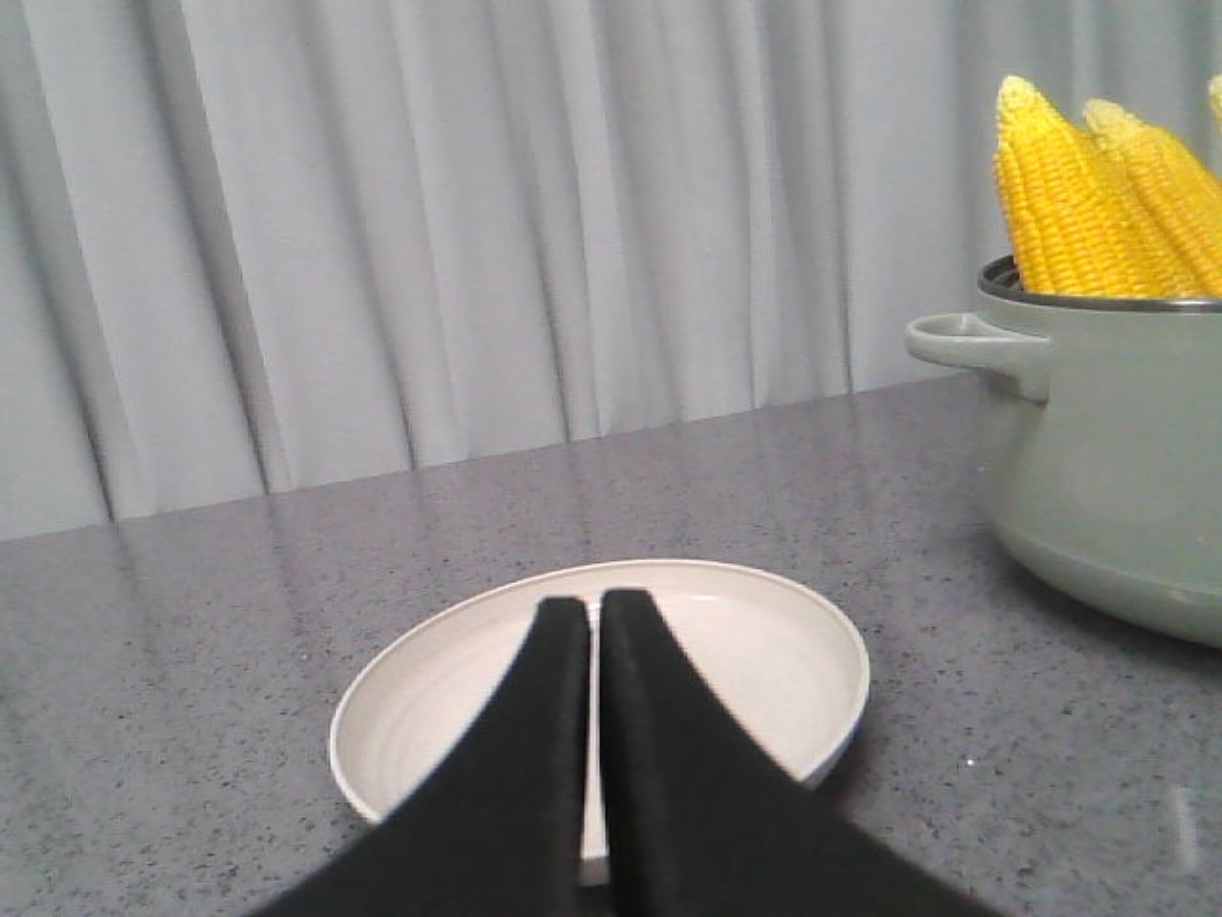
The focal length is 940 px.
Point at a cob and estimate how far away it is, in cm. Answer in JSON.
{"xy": [1173, 186], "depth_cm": 44.7}
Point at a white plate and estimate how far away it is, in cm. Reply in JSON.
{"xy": [783, 658], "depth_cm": 37.5}
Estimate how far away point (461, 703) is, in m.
0.385
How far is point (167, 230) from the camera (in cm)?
72.0
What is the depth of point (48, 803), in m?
0.383
